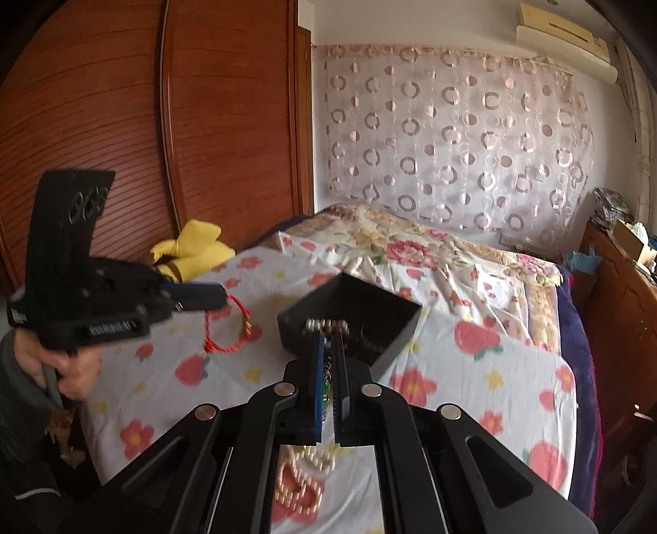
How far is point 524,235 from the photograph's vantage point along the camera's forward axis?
59.62 inches

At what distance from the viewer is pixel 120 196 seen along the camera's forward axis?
1.962ft

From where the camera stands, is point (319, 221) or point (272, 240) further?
point (319, 221)

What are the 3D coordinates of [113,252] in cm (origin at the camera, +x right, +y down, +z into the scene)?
(-73.2, -8.6, 62.9)

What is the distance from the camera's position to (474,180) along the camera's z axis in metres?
1.59

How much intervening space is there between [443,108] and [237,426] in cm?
208.9

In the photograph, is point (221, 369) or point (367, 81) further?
point (367, 81)

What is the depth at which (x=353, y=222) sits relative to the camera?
128.8cm

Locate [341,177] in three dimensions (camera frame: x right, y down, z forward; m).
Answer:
(0.123, -0.909, 2.191)

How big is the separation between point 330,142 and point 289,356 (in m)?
2.19

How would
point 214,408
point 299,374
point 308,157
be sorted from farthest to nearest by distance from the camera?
1. point 308,157
2. point 299,374
3. point 214,408

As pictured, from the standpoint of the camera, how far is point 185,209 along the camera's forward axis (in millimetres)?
822

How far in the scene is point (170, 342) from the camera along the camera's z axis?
31.7 cm

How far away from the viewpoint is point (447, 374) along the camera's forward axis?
0.893ft

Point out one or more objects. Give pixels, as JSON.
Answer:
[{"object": "pearl necklace", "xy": [304, 477]}, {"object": "wooden wardrobe", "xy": [123, 123]}, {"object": "red cord bracelet", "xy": [230, 324]}]

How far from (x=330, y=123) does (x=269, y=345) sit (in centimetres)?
219.4

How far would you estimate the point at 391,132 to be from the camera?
68.74 inches

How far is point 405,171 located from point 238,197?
1.41 m
